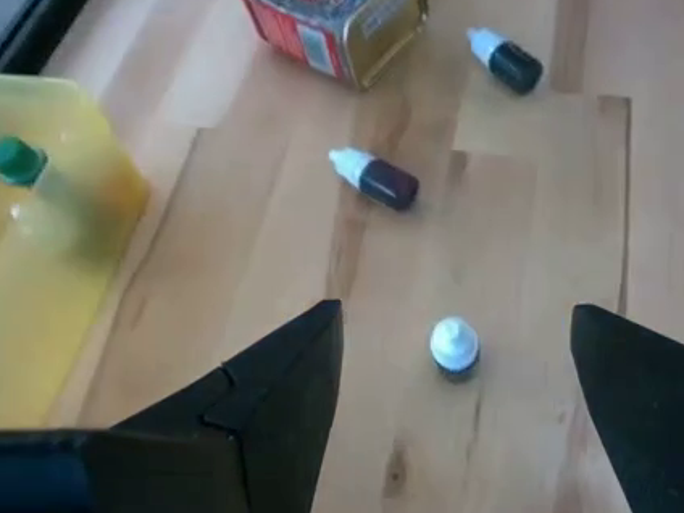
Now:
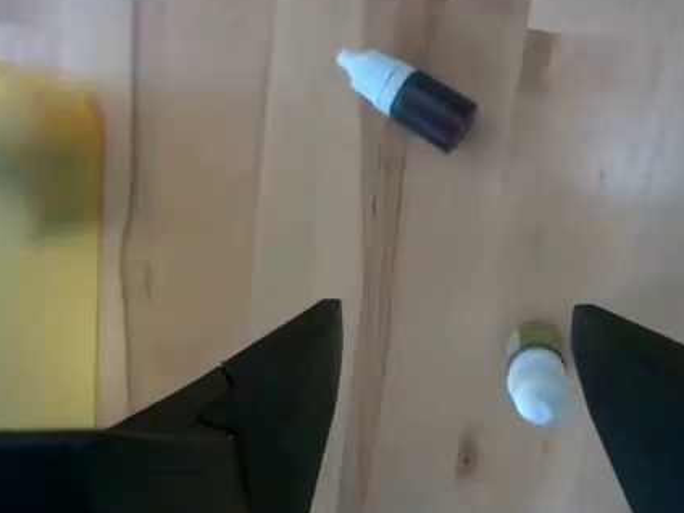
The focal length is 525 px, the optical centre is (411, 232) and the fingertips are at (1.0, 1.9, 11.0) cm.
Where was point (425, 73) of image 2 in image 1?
[384, 161]
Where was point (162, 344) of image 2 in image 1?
[131, 367]
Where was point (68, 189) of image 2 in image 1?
[107, 234]
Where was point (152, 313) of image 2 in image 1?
[131, 342]
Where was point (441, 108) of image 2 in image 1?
[394, 177]
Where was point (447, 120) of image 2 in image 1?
[398, 180]
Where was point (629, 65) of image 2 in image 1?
[515, 171]
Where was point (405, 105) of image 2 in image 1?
[370, 174]
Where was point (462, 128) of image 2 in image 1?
[408, 187]
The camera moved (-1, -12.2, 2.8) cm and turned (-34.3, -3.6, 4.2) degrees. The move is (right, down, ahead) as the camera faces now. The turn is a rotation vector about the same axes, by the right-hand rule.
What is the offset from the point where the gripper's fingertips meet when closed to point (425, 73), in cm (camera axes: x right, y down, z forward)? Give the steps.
Match in image 1: (384, 161)
Lens distortion: small
Corrected for the turn = (384, 161) rotated by (34.3, 3.6, -4.2) degrees = (393, -238)
Disparity in y = -238 - 73 = -311 px
Pixels from centre = -238 - 232 = -470 px
Depth = (focal length * move down - pixels from centre * move ahead) / disparity = (525 * (-12.2) - (-470) * 2.8) / (-311) = (-6405 - (-1316)) / (-311) = -5089 / (-311) = 16.4 cm
Right of the camera = (x - centre x) * depth / focal length = (425 - 411) * 16.4 / 525 = 0.4 cm
Down from the camera = (y - centre y) * depth / focal length = (73 - 232) * 16.4 / 525 = -5.0 cm
Offset = (right, down, depth) - fingertips = (0.4, -5.0, 16.4) - (1.0, 1.9, 11.0) = (-0.6, -6.9, 5.4) cm
If I closed now, would that point be between the fingertips? no
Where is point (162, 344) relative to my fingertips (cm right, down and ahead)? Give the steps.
Match in image 1: (131, 367)
Lens distortion: small
Corrected for the turn = (131, 367) rotated by (34.3, 3.6, -4.2) degrees = (167, 63)
Disparity in y = 63 - 344 = -281 px
Pixels from centre = 63 - 232 = -169 px
Depth = (focal length * move down - pixels from centre * move ahead) / disparity = (525 * (-12.2) - (-169) * 2.8) / (-281) = (-6405 - (-473.2)) / (-281) = -5931.8 / (-281) = 21.1 cm
Right of the camera = (x - centre x) * depth / focal length = (162 - 411) * 21.1 / 525 = -10.0 cm
Down from the camera = (y - centre y) * depth / focal length = (344 - 232) * 21.1 / 525 = 4.5 cm
Offset = (right, down, depth) - fingertips = (-10.0, 4.5, 21.1) - (1.0, 1.9, 11.0) = (-11.0, 2.6, 10.1) cm
If I closed now, would that point be between the fingertips? no
